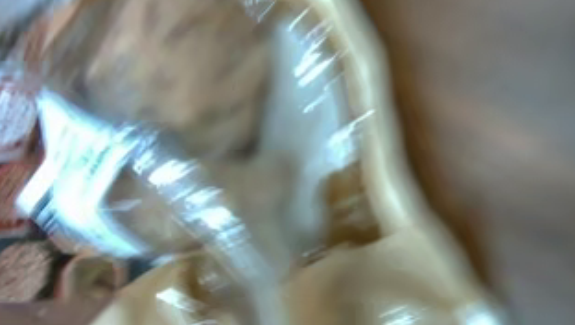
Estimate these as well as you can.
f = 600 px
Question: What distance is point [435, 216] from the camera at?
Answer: 169 millimeters

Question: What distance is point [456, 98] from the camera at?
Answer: 160 millimeters

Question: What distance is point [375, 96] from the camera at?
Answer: 168 millimeters

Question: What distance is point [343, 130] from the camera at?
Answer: 170 millimeters

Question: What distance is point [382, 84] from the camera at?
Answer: 170 millimeters

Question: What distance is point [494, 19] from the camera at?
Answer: 150 millimeters

